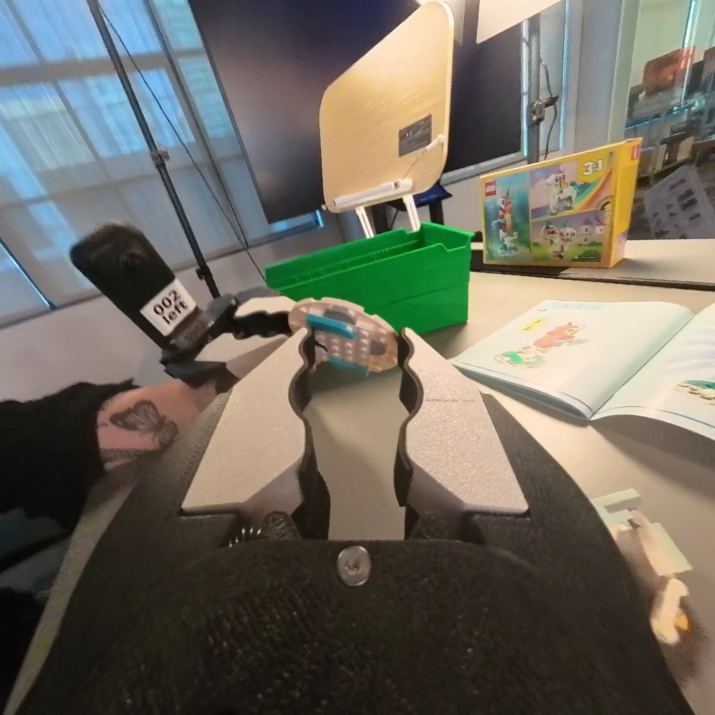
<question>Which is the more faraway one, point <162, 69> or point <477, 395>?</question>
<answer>Point <162, 69>.</answer>
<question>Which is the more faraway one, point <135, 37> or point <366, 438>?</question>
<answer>Point <135, 37>.</answer>
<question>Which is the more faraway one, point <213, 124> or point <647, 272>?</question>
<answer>Point <213, 124>.</answer>
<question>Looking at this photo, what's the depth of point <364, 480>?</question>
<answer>20.5 centimeters.</answer>
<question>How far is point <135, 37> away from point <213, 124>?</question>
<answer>60.5 centimeters.</answer>
